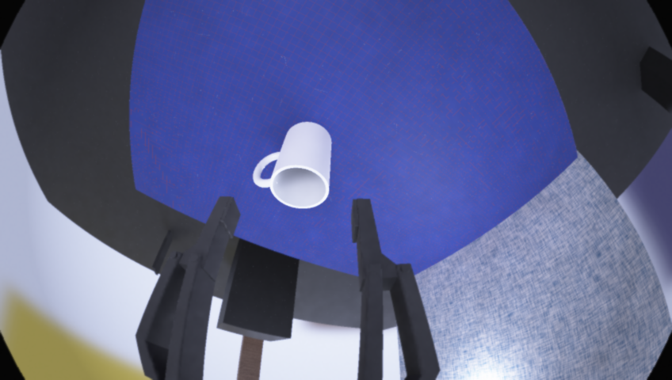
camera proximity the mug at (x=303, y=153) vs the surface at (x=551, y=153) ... mug at (x=303, y=153)
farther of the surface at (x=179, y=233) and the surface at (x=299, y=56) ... surface at (x=179, y=233)
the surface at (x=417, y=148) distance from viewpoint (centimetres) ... 33
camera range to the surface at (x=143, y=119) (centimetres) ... 28
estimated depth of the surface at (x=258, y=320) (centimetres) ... 125
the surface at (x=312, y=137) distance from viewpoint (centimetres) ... 27
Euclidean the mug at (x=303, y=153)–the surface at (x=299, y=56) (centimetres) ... 12
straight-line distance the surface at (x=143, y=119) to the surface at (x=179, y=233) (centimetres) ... 234
